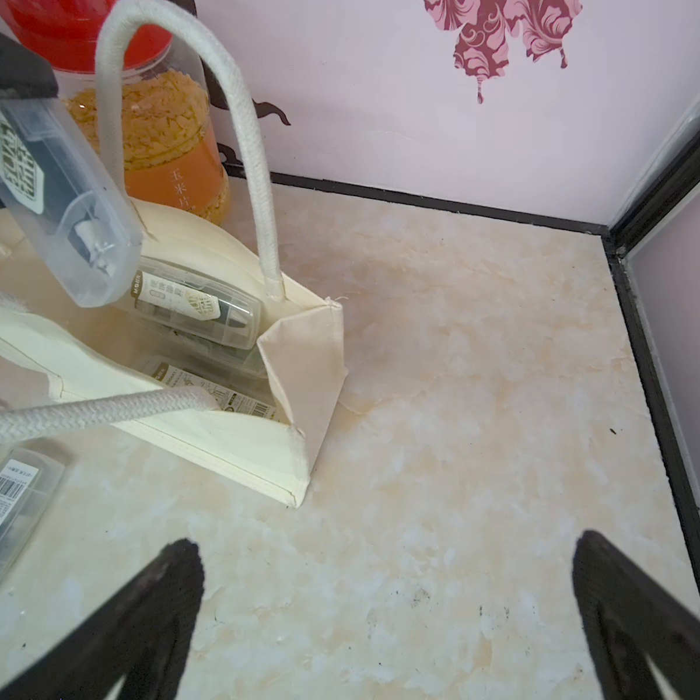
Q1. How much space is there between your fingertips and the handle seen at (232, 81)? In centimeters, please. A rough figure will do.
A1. 19

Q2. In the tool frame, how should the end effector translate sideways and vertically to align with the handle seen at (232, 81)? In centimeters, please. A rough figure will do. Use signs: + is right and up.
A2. [-7, 11]

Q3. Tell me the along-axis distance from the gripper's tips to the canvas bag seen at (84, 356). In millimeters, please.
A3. 135

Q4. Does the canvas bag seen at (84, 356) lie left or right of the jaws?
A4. left

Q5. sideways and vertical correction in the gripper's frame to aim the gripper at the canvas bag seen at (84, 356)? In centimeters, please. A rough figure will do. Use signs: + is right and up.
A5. [-18, -2]

